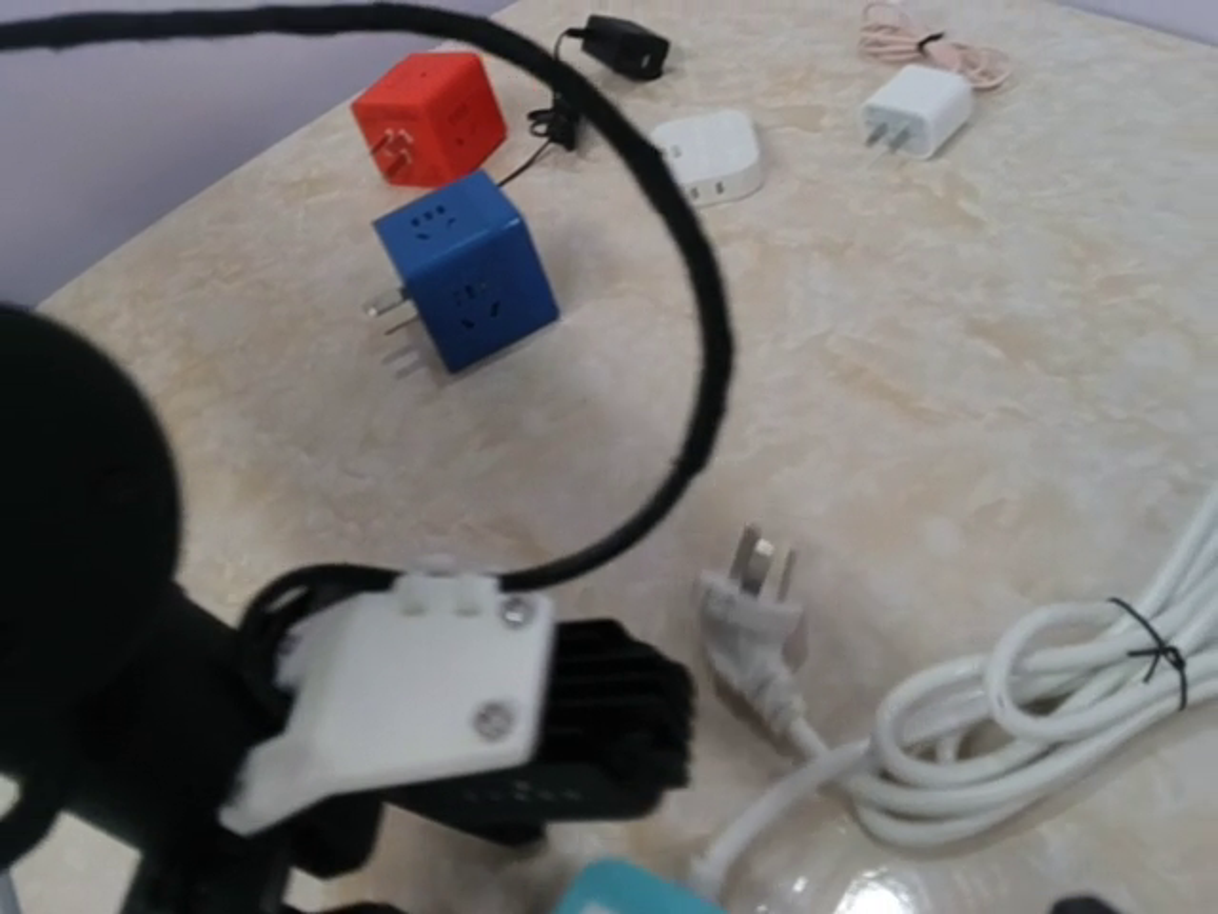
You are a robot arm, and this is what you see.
Q: xyz of the teal power strip relative to the camera, in inches, axes x forward, y right, z down.
A: (9.3, 0.1, 4.3)
Q: Give the blue cube socket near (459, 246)'s coordinates in the camera frame, in inches, with axes x forward, y right, z down.
A: (15.9, -2.3, -3.5)
Q: Using a camera-centered coordinate system with x forward, y right, z down, where is the white plug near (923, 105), in inches?
A: (17.5, 6.2, -6.8)
